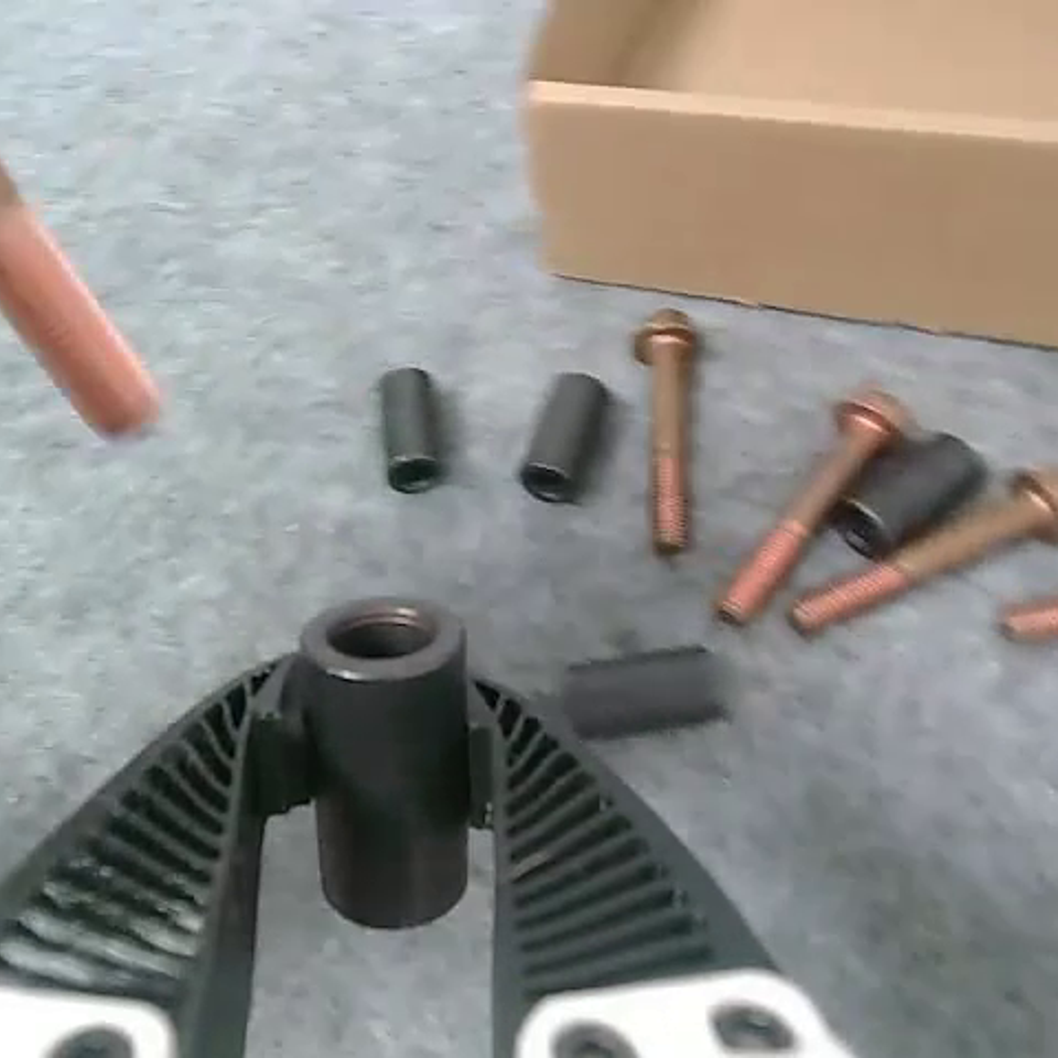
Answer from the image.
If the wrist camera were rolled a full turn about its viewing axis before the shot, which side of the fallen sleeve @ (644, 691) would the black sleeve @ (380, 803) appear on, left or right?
Left
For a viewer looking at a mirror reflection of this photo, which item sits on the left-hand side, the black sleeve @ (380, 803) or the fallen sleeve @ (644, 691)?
The fallen sleeve
